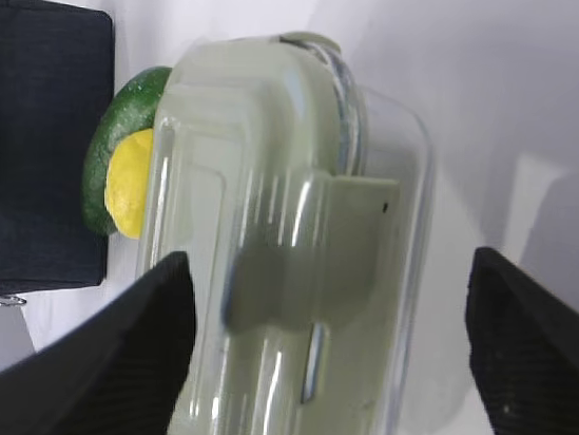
lateral offset of the cucumber located at (132, 110) from the gripper fingers? In inches, please. Reply in plain English.

4.2 inches left.

How far sideways must you move the gripper to be aligned with the lemon located at (130, 163)? In inches, please. Reply in plain English.

Should be 3.9 inches left.

How much further along its pointing direction must the tool tip go to reach the level of the cucumber located at (132, 110)? In inches, please. Reply in plain English.

7.2 inches ahead.

